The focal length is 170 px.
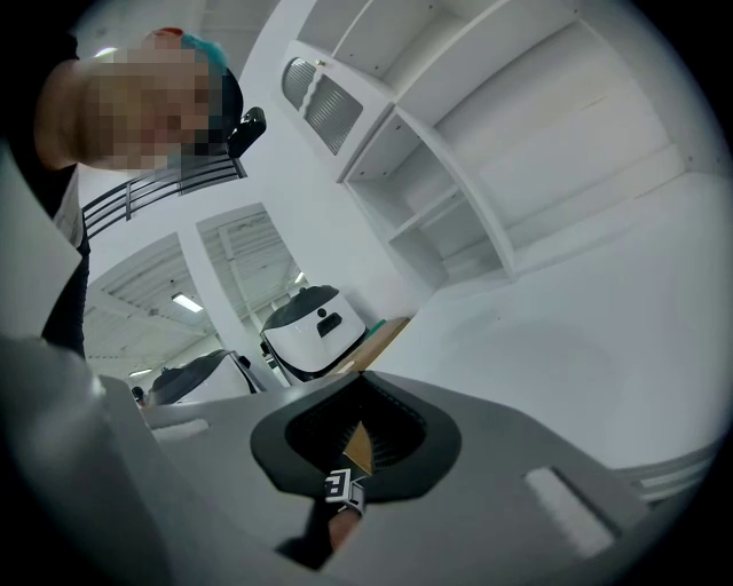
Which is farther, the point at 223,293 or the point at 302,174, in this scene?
the point at 223,293

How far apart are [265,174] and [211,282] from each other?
1.13m

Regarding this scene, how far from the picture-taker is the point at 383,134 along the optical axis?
0.36 meters

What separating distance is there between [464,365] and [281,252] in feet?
12.83

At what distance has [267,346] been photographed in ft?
3.31

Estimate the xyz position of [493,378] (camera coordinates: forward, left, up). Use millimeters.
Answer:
(168, -156, -107)

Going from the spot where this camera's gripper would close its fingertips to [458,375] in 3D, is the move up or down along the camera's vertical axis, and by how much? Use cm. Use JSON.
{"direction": "down", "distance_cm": 6.8}

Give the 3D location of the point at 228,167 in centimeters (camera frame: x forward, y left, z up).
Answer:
(170.0, 185.2, 167.3)

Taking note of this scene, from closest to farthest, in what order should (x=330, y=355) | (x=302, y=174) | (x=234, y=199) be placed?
1. (x=330, y=355)
2. (x=302, y=174)
3. (x=234, y=199)

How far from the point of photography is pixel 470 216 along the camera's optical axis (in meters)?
0.50

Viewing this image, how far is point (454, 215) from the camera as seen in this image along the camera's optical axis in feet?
1.76

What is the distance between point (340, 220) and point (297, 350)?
766mm

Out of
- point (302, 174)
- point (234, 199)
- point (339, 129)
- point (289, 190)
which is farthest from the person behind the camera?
point (234, 199)

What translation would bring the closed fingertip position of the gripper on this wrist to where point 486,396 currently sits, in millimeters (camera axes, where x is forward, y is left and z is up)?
(47, -145, -68)

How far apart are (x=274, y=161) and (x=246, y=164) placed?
89.9 cm

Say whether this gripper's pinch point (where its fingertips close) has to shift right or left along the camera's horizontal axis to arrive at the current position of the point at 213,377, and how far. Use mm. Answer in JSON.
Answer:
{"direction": "left", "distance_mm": 641}

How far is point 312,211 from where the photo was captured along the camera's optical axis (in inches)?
44.21

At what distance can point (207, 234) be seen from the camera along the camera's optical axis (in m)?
1.70

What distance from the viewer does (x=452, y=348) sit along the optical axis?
0.897 feet

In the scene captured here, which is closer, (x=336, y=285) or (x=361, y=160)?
(x=361, y=160)

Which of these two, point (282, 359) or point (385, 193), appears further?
point (282, 359)

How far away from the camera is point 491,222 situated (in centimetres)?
32.6

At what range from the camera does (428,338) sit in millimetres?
356

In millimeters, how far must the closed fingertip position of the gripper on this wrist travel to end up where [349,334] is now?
899

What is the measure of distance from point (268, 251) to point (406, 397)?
12.012ft

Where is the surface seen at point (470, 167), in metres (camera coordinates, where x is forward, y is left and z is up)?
(0.426, -0.332, 0.384)

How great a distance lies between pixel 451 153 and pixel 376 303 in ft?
2.83
